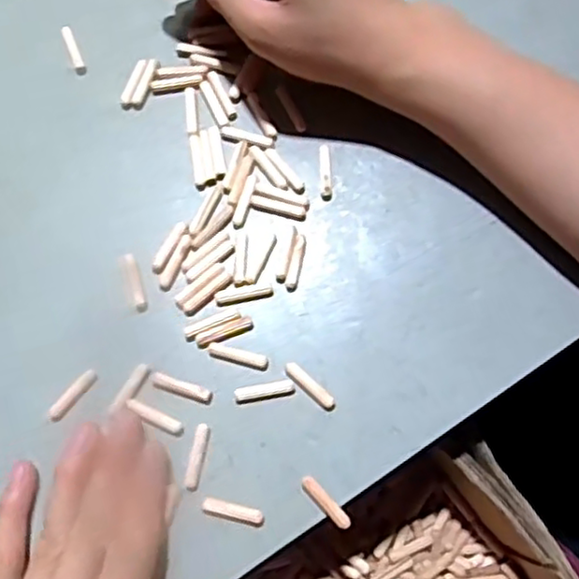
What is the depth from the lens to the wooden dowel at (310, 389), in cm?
33.1
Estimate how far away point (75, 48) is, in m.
0.392
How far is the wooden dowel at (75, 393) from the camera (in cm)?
33.5
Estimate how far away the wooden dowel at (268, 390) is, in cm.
33.2
